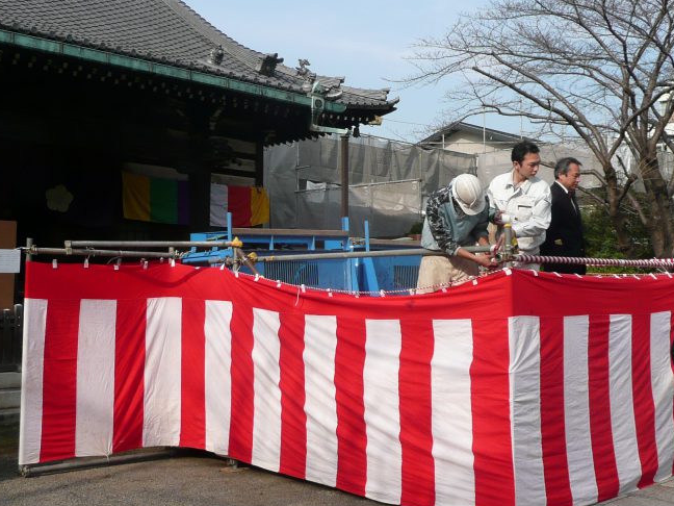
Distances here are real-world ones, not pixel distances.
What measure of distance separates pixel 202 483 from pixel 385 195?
52.3 feet

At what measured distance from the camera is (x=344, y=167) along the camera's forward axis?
13019 millimetres

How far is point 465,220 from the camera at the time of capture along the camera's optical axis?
543cm

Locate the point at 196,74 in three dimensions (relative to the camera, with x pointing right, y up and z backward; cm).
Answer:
(-204, 258, -1130)

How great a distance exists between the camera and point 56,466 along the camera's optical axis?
6.53 meters

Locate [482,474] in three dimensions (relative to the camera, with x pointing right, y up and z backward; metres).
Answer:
(0.86, -1.31, -4.82)

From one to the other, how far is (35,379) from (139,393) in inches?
34.4

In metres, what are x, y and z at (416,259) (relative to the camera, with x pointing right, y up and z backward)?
(0.91, -0.07, -9.08)

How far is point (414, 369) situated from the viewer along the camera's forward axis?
5197 mm

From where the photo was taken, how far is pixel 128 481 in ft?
20.1

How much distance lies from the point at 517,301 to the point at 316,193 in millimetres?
16799

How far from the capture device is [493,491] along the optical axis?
4765 mm

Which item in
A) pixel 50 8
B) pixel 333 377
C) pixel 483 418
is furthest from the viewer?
pixel 50 8

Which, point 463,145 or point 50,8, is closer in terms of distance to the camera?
point 50,8

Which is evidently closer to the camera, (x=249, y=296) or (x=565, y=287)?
(x=565, y=287)

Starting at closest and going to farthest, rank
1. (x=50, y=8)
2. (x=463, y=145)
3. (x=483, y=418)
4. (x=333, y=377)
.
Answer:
(x=483, y=418) → (x=333, y=377) → (x=50, y=8) → (x=463, y=145)

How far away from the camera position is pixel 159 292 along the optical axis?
6.89m

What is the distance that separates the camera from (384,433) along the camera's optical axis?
537 centimetres

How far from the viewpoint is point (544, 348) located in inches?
193

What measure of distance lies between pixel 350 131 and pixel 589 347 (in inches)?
346

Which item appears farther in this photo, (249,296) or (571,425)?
(249,296)

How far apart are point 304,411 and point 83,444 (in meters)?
1.95

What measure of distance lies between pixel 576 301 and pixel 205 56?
9681 mm
